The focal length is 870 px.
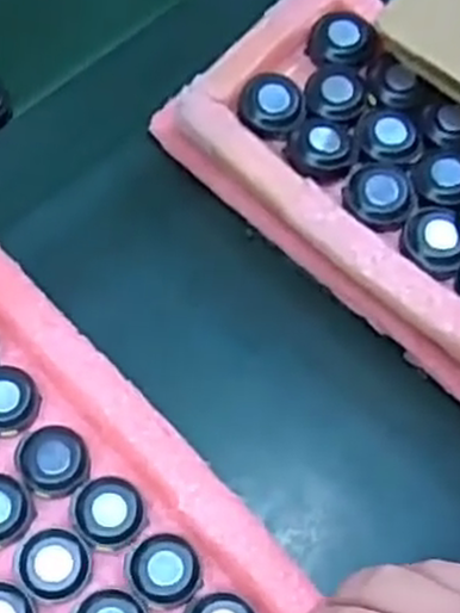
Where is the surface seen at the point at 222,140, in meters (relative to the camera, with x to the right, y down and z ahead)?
(-0.004, -0.075, 0.405)

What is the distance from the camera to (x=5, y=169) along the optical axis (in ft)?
1.423

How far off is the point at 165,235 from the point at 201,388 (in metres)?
0.079

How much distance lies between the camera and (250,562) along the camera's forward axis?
34.5 centimetres

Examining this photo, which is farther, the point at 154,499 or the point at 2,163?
the point at 2,163

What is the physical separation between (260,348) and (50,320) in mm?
96

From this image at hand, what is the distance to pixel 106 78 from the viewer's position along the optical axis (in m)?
0.478

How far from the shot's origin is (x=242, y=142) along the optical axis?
40.4 centimetres

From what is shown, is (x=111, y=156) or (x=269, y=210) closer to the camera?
(x=269, y=210)

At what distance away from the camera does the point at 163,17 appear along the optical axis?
50.3 cm

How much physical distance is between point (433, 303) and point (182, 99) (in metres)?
0.147

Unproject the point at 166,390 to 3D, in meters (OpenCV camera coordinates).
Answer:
(-0.028, 0.037, 0.381)

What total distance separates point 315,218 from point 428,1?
0.113 m

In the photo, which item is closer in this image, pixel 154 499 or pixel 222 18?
pixel 154 499

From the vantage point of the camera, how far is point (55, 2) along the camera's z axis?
0.507m

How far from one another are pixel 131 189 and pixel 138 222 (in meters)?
0.020

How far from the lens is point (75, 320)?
1.261ft

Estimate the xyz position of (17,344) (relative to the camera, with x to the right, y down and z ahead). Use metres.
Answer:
(-0.095, 0.017, 0.385)

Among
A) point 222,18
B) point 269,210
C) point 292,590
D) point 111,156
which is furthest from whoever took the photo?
point 222,18

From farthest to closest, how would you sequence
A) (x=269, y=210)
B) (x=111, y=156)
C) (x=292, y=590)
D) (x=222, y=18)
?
1. (x=222, y=18)
2. (x=111, y=156)
3. (x=269, y=210)
4. (x=292, y=590)

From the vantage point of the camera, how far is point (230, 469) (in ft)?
1.271

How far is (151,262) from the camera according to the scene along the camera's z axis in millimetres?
410

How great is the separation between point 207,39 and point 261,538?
27.9 cm
